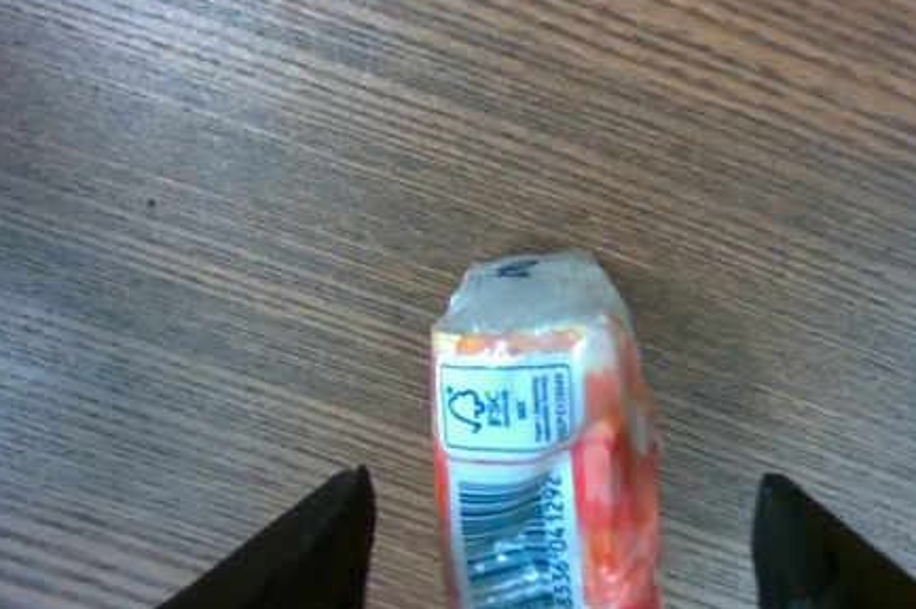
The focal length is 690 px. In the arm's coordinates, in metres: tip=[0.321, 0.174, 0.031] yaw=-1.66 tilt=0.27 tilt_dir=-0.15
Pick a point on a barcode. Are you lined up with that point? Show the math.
Barcode: at (502, 557)
Spot straight below the gripper: (560, 506)
Offset right in the picture ≈ -0.008 m
Offset up in the picture ≈ -0.001 m
Picture right, in the arm's axes = (cos(yaw), sin(yaw)) = (cos(-1.66), sin(-1.66)) = (-0.089, -0.996)
Picture up, in the arm's axes = (-sin(yaw), cos(yaw)) = (0.996, -0.089)
Move = offset right × picture right + offset up × picture up = -0.008 × (-0.089, -0.996) + (-0.001) × (0.996, -0.089) = (0.000, 0.008) m
Goal = tip + move = (0.321, 0.174) + (0.000, 0.008) = (0.321, 0.182) m
Distance to move = √(0.000² + 0.008²) = 0.008 m
Lined up (within 0.02 m)? 0.008 < 0.02, so yes
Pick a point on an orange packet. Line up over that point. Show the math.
Orange packet: at (536, 402)
Spot straight below the gripper: (560, 506)
Offset right in the picture ≈ -0.004 m
Offset up in the picture ≈ 0.019 m
Picture right, in the arm's axes = (cos(yaw), sin(yaw)) = (cos(-1.66), sin(-1.66)) = (-0.089, -0.996)
Picture up, in the arm's axes = (-sin(yaw), cos(yaw)) = (0.996, -0.089)
Move = offset right × picture right + offset up × picture up = -0.004 × (-0.089, -0.996) + 0.019 × (0.996, -0.089) = (0.019, 0.002) m
Goal = tip + move = (0.321, 0.174) + (0.019, 0.002) = (0.340, 0.176) m
Distance to move = √(0.019² + 0.002²) = 0.019 m
Lined up already (within 0.02 m)? 0.019 < 0.02, so yes
